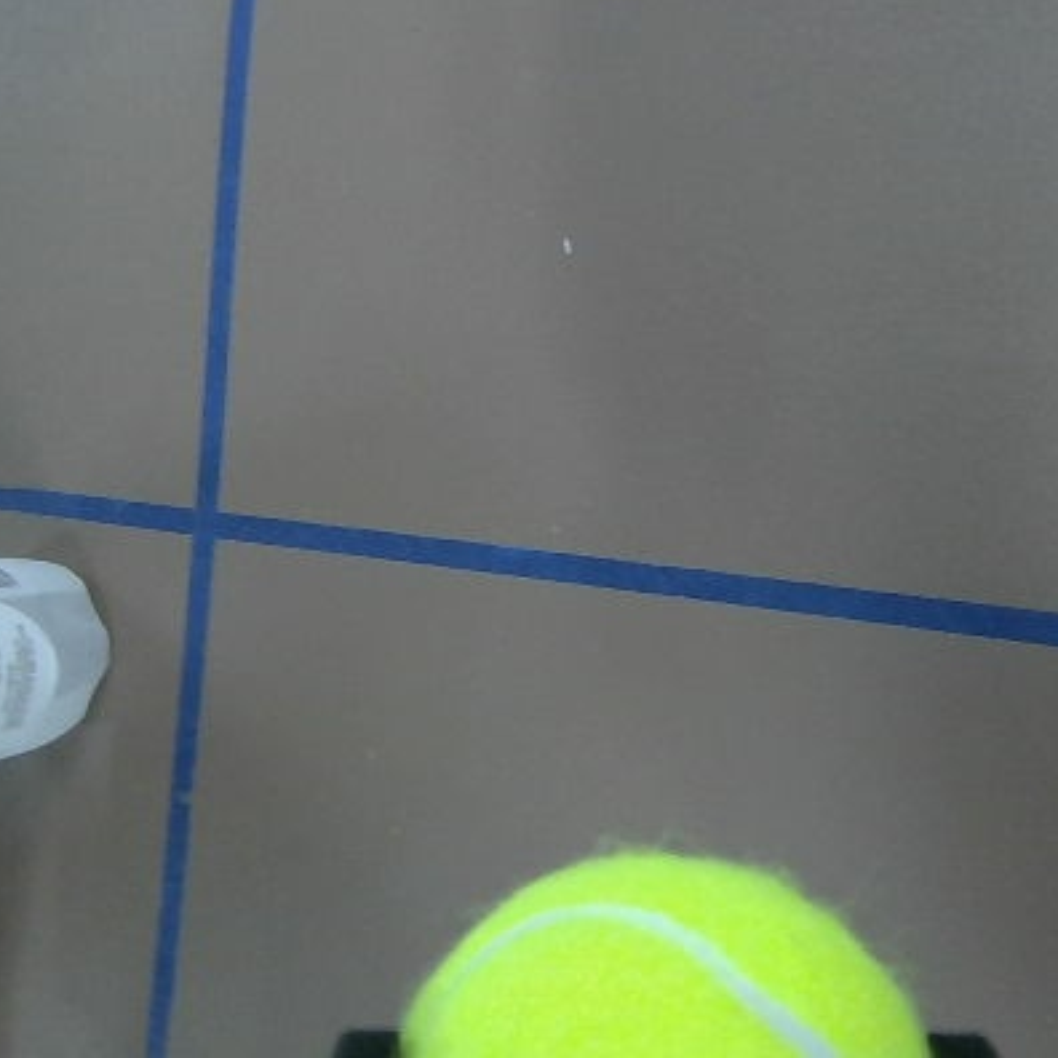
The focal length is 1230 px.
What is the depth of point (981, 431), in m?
0.382
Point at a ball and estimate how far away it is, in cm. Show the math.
Pixel: (629, 952)
Edge pixels: (450, 955), (869, 955)
Size in the image = 869 − 450 = 419 px
True size ≈ 4.9 cm
Depth = focal length × true size ÷ size in the image = 1230 × 4.9 ÷ 419 = 14.4 cm
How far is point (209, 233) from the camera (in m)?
0.492
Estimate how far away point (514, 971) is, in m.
0.135
